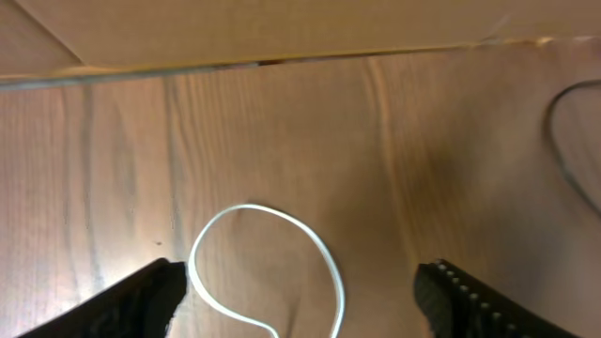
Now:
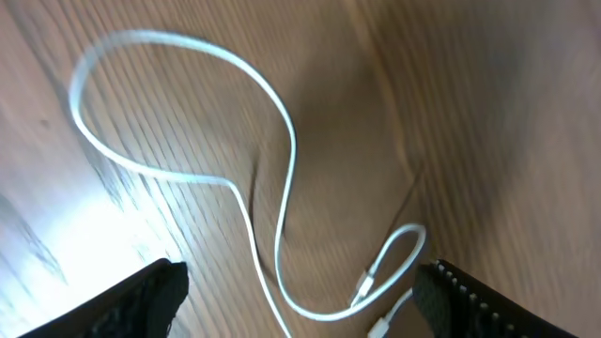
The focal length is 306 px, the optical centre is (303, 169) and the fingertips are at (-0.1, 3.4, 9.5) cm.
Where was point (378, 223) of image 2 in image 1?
out of view
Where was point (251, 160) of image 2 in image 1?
[289, 311]
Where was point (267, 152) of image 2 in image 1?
[306, 307]
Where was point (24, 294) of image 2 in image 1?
out of view
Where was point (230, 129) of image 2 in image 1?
[281, 283]
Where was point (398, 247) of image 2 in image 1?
out of view
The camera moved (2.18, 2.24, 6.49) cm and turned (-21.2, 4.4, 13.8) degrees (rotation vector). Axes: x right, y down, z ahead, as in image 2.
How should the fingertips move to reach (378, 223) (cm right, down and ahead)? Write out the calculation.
Match in image 1: out of view, so can't triangulate
Estimated depth ≈ 23.2 cm
Right of the camera = (x - centre x) * depth / focal length = (378 - 303) * 23.2 / 306 = 5.7 cm
Down from the camera = (y - centre y) * depth / focal length = (223 - 169) * 23.2 / 306 = 4.1 cm
Offset = (right, down, depth) - fingertips = (5.7, 4.1, 23.2) - (-0.1, 3.4, 9.5) = (5.8, 0.7, 13.7) cm
Between the fingers? no
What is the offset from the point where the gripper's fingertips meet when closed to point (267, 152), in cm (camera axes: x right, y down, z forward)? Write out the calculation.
Match in image 1: (306, 307)
Lens distortion: small
Corrected for the turn = (306, 307) rotated by (21.2, -4.4, -13.8) degrees = (300, 185)
Shift in x = 300 - 267 = 33 px
Pixels from centre = 300 - 303 = -3 px
Depth = (focal length * move right - pixels from centre * move ahead) / shift = (306 * 2.18 - (-3) * 6.49) / 33 = (667.08 - (-19.47)) / 33 = 686.55 / 33 = 20.8 cm
Right of the camera = (x - centre x) * depth / focal length = (267 - 303) * 20.8 / 306 = -2.4 cm
Down from the camera = (y - centre y) * depth / focal length = (152 - 169) * 20.8 / 306 = -1.2 cm
Offset = (right, down, depth) - fingertips = (-2.4, -1.2, 20.8) - (-0.1, 3.4, 9.5) = (-2.3, -4.6, 11.3) cm
Between the fingers? no
